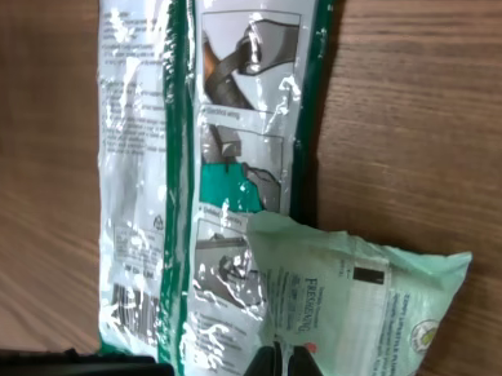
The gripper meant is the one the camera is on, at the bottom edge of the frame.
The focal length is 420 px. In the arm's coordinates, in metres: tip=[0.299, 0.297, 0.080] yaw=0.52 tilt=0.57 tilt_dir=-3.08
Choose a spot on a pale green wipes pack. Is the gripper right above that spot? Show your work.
Pale green wipes pack: pixel (360, 295)
Going straight down, the gripper lands at: (363, 292)
Gap right in the picture ≈ 0.000 m
Gap up in the picture ≈ -0.001 m
Picture right, in the arm's axes = (cos(yaw), sin(yaw)) = (cos(0.52), sin(0.52)) = (0.868, 0.497)
Picture up, in the arm's axes = (-sin(yaw), cos(yaw)) = (-0.497, 0.868)
Move = gap right · picture right + gap up · picture up = 0.000 · (0.868, 0.497) + (-0.001) · (-0.497, 0.868) = (0.000, -0.001) m
Target = tip + move = (0.299, 0.297) + (0.000, -0.001) = (0.299, 0.296) m
Length of the move = √(0.000² + (-0.001)²) = 0.001 m
Lined up (within 0.02 m)? 0.001 < 0.02, so yes
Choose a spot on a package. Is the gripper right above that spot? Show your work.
Package: pixel (249, 58)
Going straight down, the gripper lands at: (363, 292)
Gap right in the picture ≈ -0.060 m
Gap up in the picture ≈ 0.083 m
Picture right, in the arm's axes = (cos(yaw), sin(yaw)) = (cos(0.52), sin(0.52)) = (0.868, 0.497)
Picture up, in the arm's axes = (-sin(yaw), cos(yaw)) = (-0.497, 0.868)
Move = gap right · picture right + gap up · picture up = -0.060 · (0.868, 0.497) + 0.083 · (-0.497, 0.868) = (-0.093, 0.042) m
Target = tip + move = (0.299, 0.297) + (-0.093, 0.042) = (0.206, 0.339) m
Length of the move = √((-0.093)² + 0.042²) = 0.102 m
Lined up (within 0.02 m)? 0.102 ≥ 0.02, so no
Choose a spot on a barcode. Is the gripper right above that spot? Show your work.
Barcode: pixel (137, 305)
Going straight down, the gripper lands at: (363, 292)
Gap right in the picture ≈ -0.140 m
Gap up in the picture ≈ -0.044 m
Picture right, in the arm's axes = (cos(yaw), sin(yaw)) = (cos(0.52), sin(0.52)) = (0.868, 0.497)
Picture up, in the arm's axes = (-sin(yaw), cos(yaw)) = (-0.497, 0.868)
Move = gap right · picture right + gap up · picture up = -0.140 · (0.868, 0.497) + (-0.044) · (-0.497, 0.868) = (-0.100, -0.108) m
Target = tip + move = (0.299, 0.297) + (-0.100, -0.108) = (0.199, 0.189) m
Length of the move = √((-0.100)² + (-0.108)²) = 0.147 m
Lined up (within 0.02 m)? 0.147 ≥ 0.02, so no
